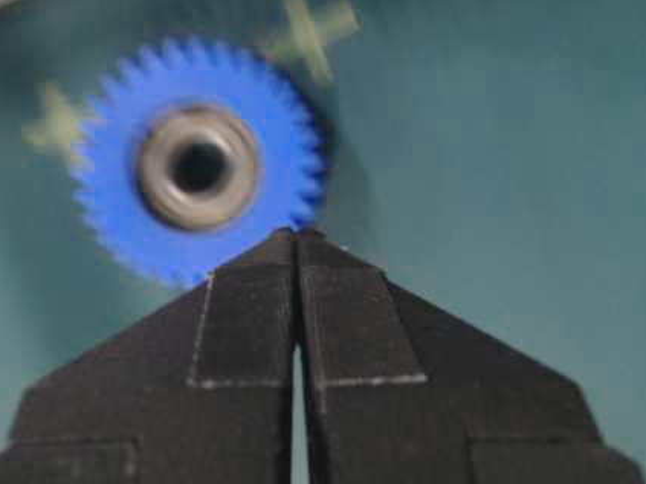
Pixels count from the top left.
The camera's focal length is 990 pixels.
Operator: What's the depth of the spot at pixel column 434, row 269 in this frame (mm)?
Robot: 266 millimetres
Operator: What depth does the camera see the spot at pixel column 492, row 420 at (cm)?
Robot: 8.5 centimetres
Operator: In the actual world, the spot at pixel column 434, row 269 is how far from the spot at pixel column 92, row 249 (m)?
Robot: 0.096 metres
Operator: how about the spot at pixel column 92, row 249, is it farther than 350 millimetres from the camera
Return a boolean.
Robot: false
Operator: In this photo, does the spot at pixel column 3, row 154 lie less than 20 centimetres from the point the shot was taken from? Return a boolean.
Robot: false
